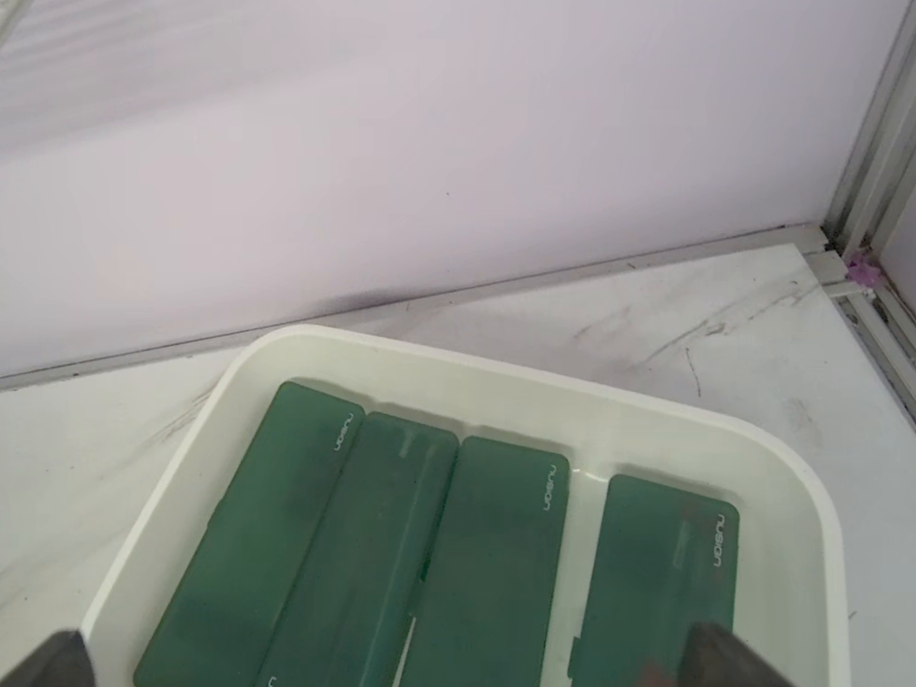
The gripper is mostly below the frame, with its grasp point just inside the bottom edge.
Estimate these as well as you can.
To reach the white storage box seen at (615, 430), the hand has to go right.
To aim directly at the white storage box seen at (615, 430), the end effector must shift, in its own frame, down.
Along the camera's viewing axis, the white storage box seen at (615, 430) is 14.1 in out.
